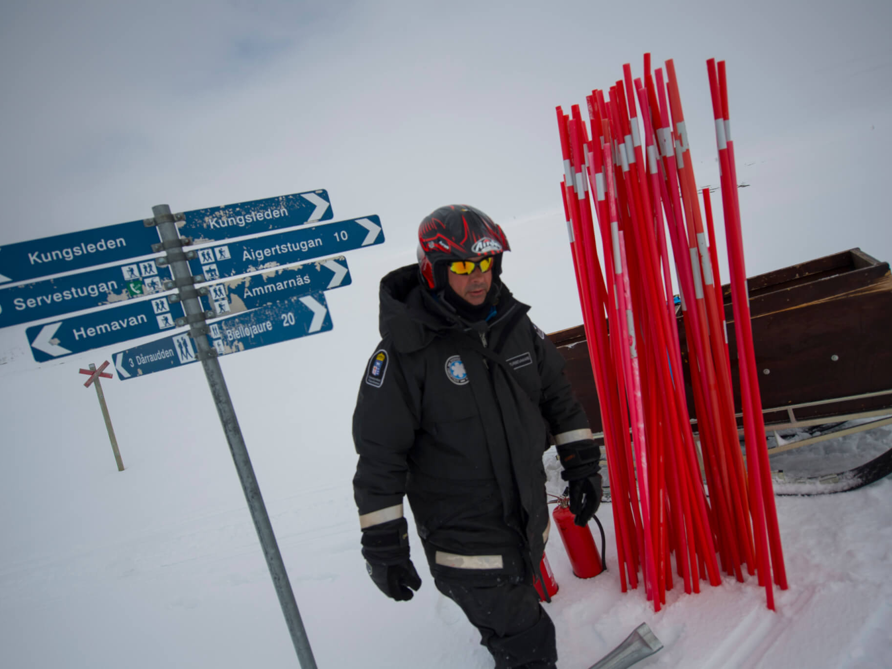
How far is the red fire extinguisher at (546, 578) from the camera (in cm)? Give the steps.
Edges: (545, 554), (550, 602)
Actual span ≈ 26.7 cm
Span in the image = √((550 - 545)² + (602 - 554)²) = 48 px
Focal length ≈ 480 px
Depth = focal length · actual span / span in the image = 480 · 26.7 / 48 = 267.0 cm
